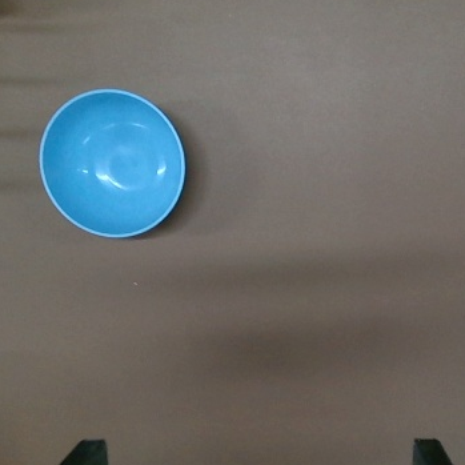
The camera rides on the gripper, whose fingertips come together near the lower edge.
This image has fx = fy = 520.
[request] How far laterally do the gripper fingers have to travel to be aligned with the blue bowl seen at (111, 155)?
[1] left: 7 inches
[2] right: 7 inches
[reply] [1]
[request] After a 20 inches push forward along its pointing axis, is the end effector still shy of the blue bowl?
[1] No
[2] Yes
[reply] [1]
[request] What is the vertical displacement of the blue bowl from the gripper axis in the gripper's frame?
[1] down: 5 inches
[2] up: 5 inches
[reply] [2]
